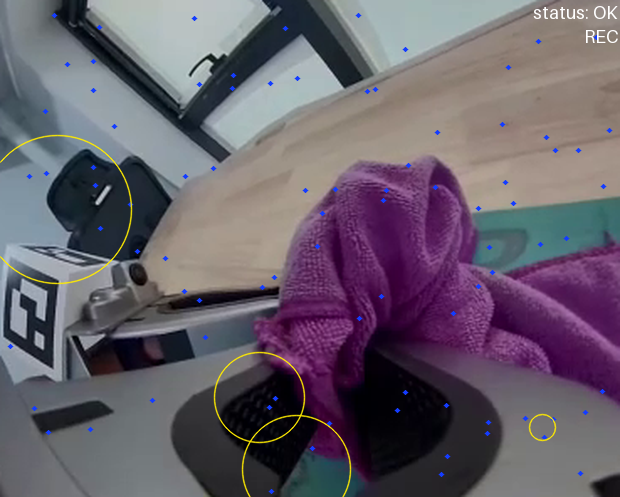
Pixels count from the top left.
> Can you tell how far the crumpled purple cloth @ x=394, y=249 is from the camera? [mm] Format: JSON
{"value_mm": 84}
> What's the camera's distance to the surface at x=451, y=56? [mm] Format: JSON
{"value_mm": 227}
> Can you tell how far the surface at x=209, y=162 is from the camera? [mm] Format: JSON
{"value_mm": 1242}
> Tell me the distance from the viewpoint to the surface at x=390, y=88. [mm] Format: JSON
{"value_mm": 284}
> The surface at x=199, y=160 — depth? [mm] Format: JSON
{"value_mm": 1202}
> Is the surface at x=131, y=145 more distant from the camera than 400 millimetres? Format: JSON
{"value": true}
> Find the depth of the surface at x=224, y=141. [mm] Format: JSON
{"value_mm": 1217}
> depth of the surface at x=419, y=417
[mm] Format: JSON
{"value_mm": 69}
